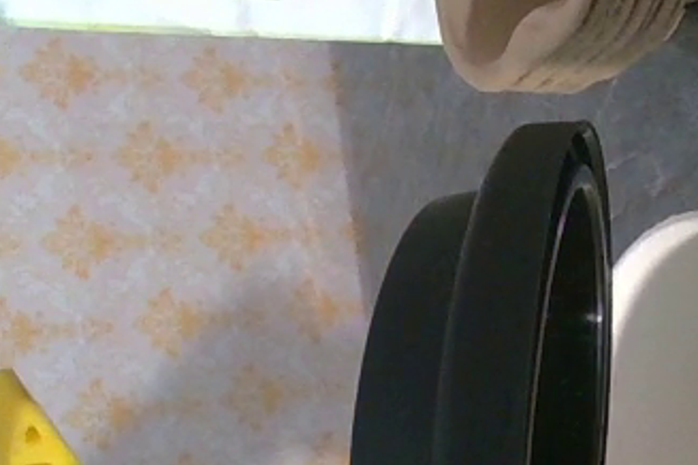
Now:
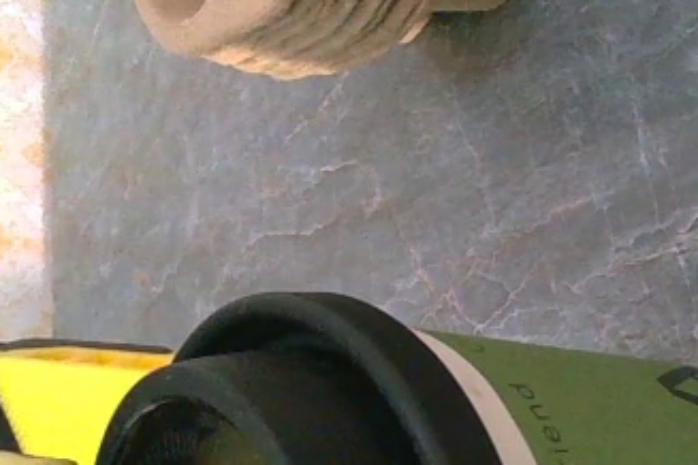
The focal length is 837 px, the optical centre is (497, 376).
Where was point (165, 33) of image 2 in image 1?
[479, 76]
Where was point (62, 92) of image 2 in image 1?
[365, 174]
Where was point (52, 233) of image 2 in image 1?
[369, 294]
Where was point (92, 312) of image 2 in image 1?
hidden
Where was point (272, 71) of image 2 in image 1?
[563, 87]
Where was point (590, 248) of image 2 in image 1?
out of view
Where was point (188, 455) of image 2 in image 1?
moved
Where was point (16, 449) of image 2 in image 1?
hidden
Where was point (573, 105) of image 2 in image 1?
out of view
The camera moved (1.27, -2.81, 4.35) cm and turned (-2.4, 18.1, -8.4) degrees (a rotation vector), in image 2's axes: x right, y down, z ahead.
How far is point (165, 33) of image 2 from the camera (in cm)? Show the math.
In image 1: (479, 76)
Lens distortion: small
With the camera's turn undone = (479, 76) rotated by (2.4, -18.1, 8.4) degrees = (253, 0)
Disparity in x = 253 - 165 = 88 px
Pixels from centre = 253 - 497 = -244 px
Depth = (focal length * move right - pixels from centre * move ahead) / disparity = (837 * 1.27 - (-244) * 4.35) / 88 = (1062.99 - (-1061.4)) / 88 = 2124.39 / 88 = 24.1 cm
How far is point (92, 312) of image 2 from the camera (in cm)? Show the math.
In image 1: hidden, so can't triangulate
Depth by eye ~ 52.2 cm
